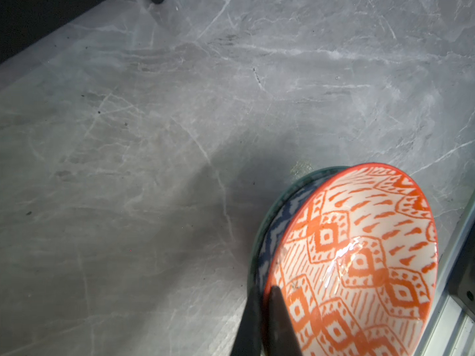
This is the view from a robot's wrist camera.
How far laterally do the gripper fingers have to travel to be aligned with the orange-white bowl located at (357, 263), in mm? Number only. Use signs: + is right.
60
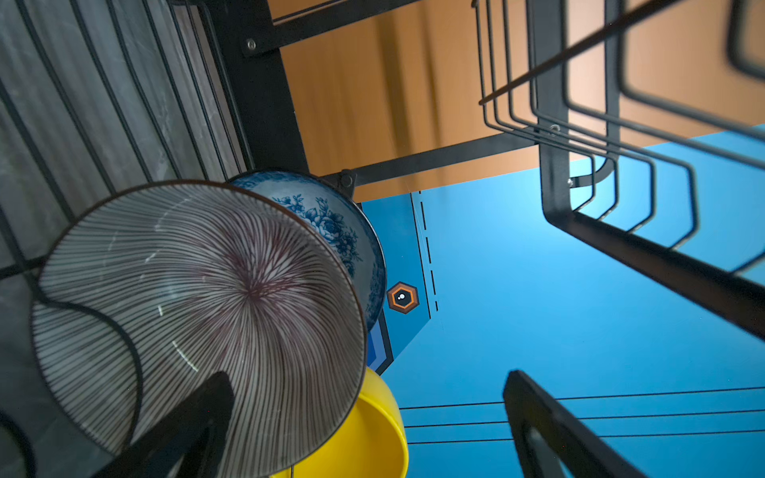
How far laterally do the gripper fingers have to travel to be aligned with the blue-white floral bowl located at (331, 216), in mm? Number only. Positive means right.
-27
